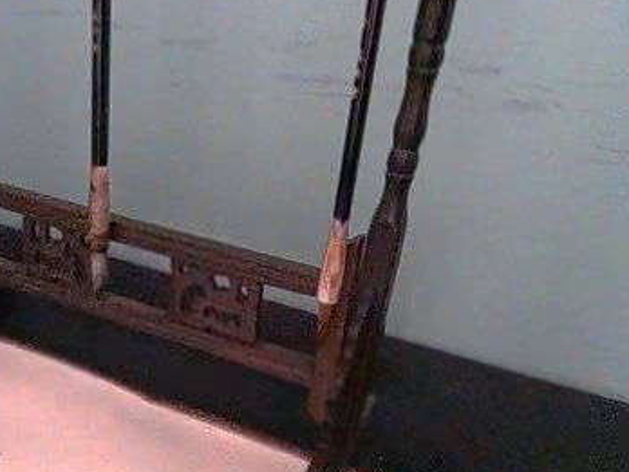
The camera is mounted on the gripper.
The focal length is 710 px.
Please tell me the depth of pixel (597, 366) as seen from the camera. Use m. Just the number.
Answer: 0.460
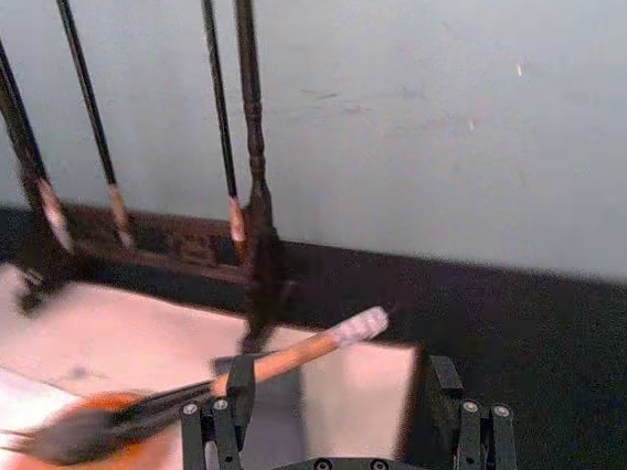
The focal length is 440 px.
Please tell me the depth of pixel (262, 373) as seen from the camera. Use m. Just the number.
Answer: 0.256
